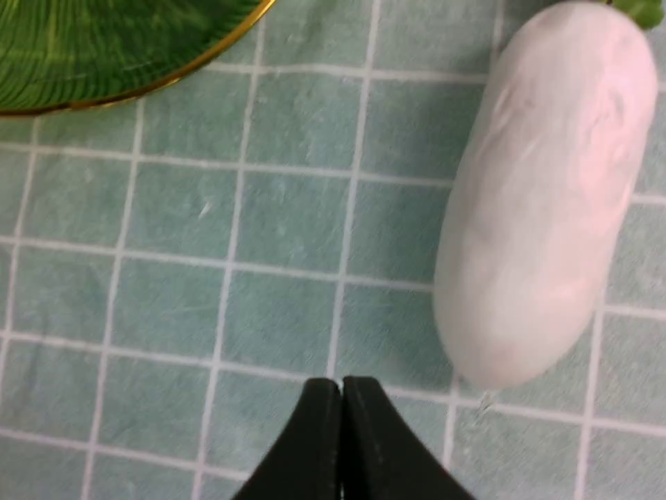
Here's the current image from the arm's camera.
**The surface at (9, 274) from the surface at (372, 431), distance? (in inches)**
9.3 inches

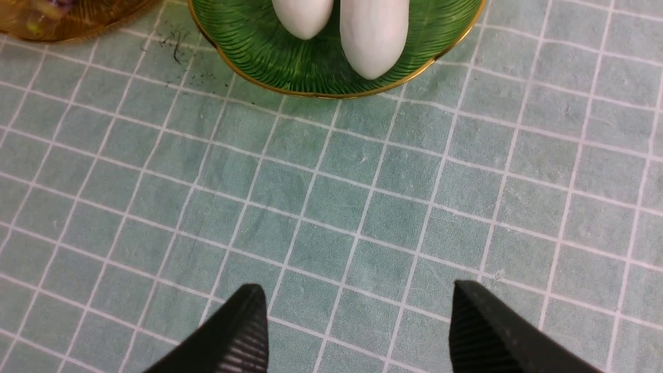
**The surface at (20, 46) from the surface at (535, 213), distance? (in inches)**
19.6 inches

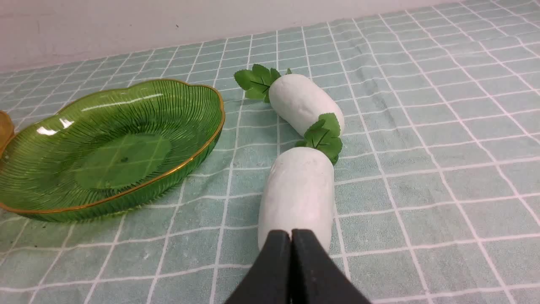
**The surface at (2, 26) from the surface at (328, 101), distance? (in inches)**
28.4 inches

